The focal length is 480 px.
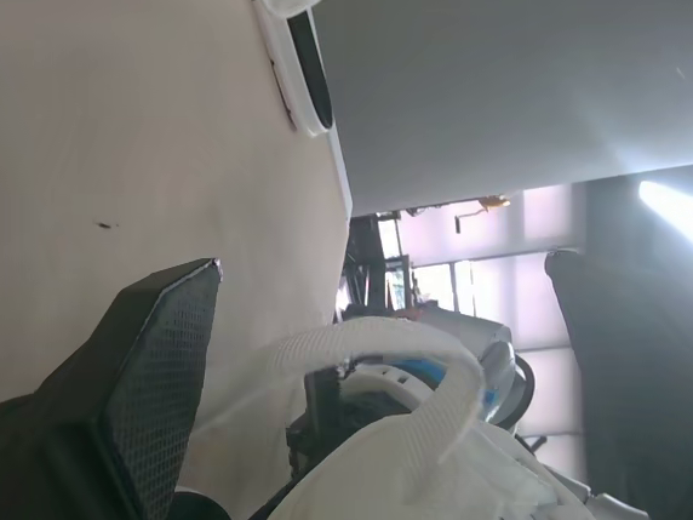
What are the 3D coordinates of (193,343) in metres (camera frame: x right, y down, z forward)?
(-0.028, 0.015, 0.088)

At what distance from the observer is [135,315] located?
0.069m

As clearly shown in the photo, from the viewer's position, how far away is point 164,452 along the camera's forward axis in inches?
2.85

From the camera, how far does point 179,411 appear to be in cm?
8.0

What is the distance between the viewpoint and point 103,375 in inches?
2.36

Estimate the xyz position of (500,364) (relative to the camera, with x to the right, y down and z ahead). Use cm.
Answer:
(8.5, 5.7, 26.2)

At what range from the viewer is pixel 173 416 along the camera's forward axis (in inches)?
3.03

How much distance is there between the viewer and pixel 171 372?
0.076 metres

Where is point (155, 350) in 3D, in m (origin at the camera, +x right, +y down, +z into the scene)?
(-0.028, 0.013, 0.069)

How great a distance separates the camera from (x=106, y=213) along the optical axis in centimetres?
15.2

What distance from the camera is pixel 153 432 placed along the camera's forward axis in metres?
0.068

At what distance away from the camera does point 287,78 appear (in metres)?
0.402
